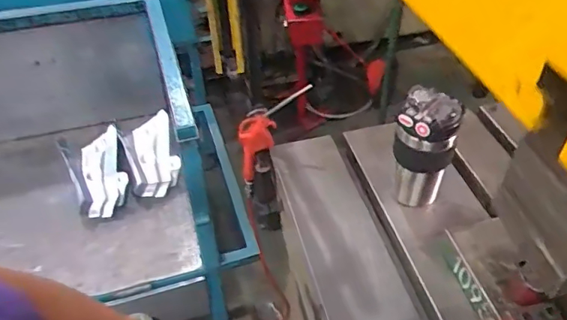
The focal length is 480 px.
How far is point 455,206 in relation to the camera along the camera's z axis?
0.755m

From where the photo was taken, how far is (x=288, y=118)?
83.68 inches

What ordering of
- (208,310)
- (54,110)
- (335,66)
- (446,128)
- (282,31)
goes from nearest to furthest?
(446,128)
(208,310)
(54,110)
(282,31)
(335,66)

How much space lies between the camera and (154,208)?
1.196 m

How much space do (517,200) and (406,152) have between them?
0.362 m

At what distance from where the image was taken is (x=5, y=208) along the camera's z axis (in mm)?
1260

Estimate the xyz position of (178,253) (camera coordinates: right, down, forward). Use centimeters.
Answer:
(-24.4, 21.6, 112.0)

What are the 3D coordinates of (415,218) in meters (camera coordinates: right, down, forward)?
(0.208, 0.092, 0.761)

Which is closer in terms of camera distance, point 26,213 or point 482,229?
point 482,229

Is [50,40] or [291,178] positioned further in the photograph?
[50,40]

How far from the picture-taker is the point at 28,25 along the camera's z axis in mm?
1154

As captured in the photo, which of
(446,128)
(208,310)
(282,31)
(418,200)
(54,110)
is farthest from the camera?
(282,31)

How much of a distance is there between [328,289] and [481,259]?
0.682ft

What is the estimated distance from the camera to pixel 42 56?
1284 millimetres

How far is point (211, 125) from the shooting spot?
1.383 metres

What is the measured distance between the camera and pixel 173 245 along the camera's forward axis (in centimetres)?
116.0

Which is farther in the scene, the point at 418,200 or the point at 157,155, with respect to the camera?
the point at 157,155

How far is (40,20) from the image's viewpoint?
113.9 cm

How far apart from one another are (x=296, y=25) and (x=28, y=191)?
3.274ft

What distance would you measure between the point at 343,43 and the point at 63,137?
1316 millimetres

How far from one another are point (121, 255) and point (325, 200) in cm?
63.2

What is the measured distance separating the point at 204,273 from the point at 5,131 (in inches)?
28.85

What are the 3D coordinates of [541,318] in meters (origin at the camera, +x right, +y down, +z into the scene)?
(0.287, 0.177, 0.540)
